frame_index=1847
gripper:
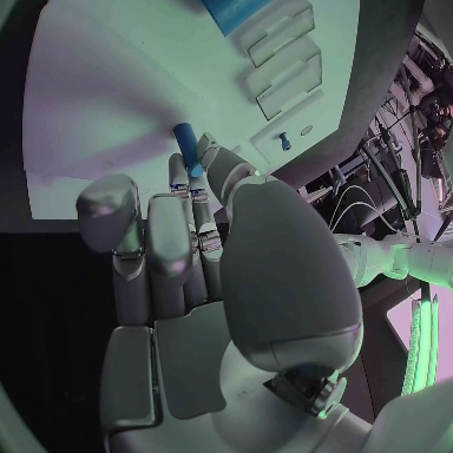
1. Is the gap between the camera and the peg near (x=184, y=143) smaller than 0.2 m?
Yes.
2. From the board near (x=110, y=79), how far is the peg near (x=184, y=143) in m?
Roughly 0.071 m.
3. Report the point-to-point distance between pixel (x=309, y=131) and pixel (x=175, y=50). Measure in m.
Roughly 0.237 m.
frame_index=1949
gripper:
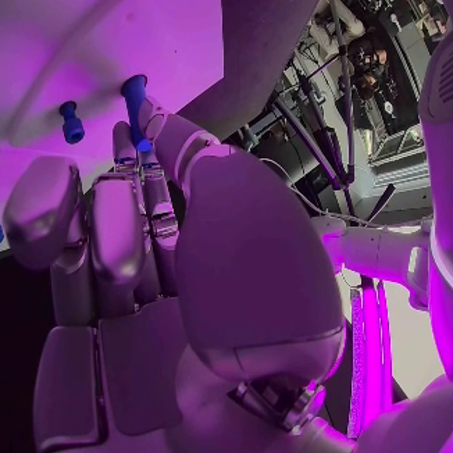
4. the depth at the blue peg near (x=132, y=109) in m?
Roughly 0.103 m.
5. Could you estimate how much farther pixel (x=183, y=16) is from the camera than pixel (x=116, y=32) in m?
Roughly 0.022 m.
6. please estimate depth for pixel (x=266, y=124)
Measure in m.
Roughly 1.202 m.
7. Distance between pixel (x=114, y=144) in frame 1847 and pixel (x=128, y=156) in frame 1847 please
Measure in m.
Roughly 0.021 m.
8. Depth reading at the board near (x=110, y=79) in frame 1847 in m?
Roughly 0.070 m.
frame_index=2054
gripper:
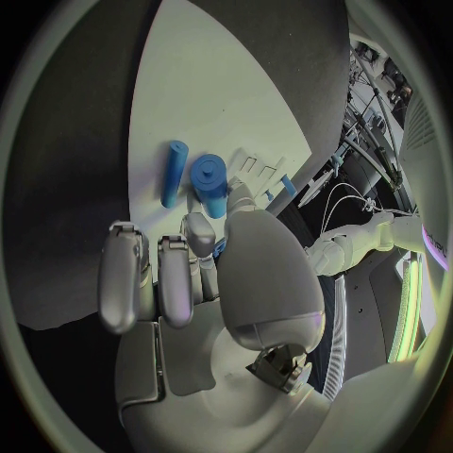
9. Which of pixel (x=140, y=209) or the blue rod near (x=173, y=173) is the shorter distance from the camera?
The blue rod near (x=173, y=173).
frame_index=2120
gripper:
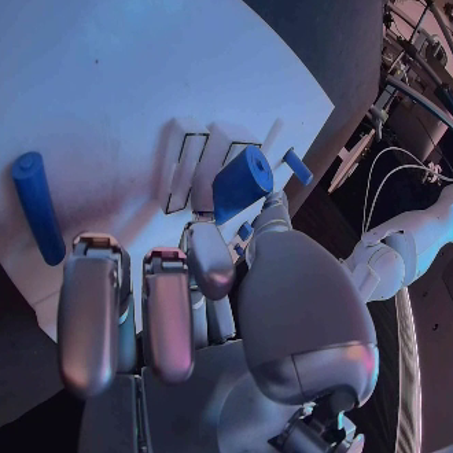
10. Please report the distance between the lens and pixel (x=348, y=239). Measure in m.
Roughly 2.079 m.
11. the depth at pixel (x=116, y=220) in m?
Roughly 0.112 m.
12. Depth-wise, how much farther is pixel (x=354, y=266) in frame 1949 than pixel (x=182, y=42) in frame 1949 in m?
Roughly 0.290 m.
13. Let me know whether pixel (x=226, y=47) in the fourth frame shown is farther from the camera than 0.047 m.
Yes.
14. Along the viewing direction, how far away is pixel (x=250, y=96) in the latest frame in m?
Roughly 0.124 m.
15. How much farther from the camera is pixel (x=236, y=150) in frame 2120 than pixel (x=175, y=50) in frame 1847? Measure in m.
0.048 m.
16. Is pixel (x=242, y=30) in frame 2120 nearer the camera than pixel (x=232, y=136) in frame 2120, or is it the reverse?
Pixel (x=242, y=30) in frame 2120.
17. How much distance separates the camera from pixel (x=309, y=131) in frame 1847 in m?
Roughly 0.228 m.
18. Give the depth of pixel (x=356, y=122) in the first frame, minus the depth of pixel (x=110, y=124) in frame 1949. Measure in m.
0.136 m.
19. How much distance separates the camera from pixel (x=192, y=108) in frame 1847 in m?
Roughly 0.125 m.
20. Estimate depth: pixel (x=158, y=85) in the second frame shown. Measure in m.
Roughly 0.135 m.
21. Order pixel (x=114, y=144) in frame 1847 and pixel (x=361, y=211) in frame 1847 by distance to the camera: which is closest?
Pixel (x=114, y=144) in frame 1847.
